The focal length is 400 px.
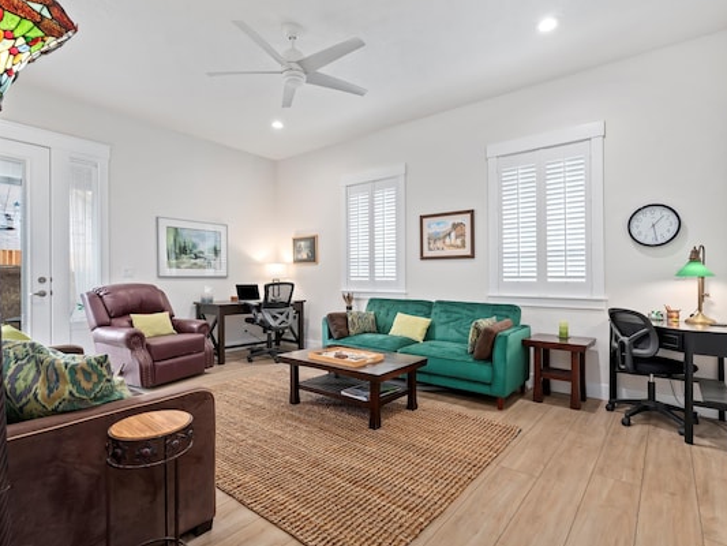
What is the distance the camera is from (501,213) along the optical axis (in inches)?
170

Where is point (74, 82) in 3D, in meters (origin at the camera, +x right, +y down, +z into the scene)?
(-2.91, -1.91, 4.08)

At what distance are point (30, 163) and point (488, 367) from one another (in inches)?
199

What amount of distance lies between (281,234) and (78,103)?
3.09m

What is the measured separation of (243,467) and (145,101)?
410cm

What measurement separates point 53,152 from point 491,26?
15.0 feet

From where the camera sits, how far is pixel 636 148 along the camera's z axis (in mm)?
3528

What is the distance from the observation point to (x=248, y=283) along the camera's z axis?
6413 mm

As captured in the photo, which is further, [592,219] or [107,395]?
[592,219]

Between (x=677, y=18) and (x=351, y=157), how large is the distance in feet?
12.3

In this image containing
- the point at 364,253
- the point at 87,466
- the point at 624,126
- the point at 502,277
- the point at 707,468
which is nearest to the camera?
the point at 87,466

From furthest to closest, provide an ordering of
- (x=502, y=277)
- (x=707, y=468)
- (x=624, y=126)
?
(x=502, y=277), (x=624, y=126), (x=707, y=468)

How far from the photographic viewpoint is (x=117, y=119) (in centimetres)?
490

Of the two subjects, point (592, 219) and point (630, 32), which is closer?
point (630, 32)

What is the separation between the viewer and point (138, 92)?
4.27 metres

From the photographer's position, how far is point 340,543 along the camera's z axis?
1.72m

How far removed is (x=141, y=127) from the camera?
512 cm

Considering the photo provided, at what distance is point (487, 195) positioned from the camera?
4.41 meters

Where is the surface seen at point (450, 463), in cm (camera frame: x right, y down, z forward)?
(54, 118, 245)

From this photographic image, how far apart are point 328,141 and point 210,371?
3525 mm

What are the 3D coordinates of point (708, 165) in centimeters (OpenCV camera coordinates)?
(281, -87, 322)

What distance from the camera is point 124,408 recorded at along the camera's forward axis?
156 centimetres
